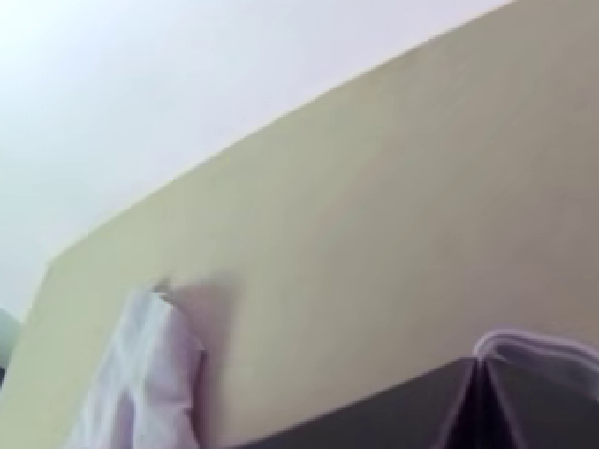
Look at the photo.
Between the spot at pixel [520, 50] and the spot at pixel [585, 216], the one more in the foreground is the spot at pixel [585, 216].
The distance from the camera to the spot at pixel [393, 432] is 59 mm.
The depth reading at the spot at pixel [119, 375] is 341 mm.
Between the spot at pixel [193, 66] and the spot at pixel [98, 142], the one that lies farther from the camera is the spot at pixel [98, 142].
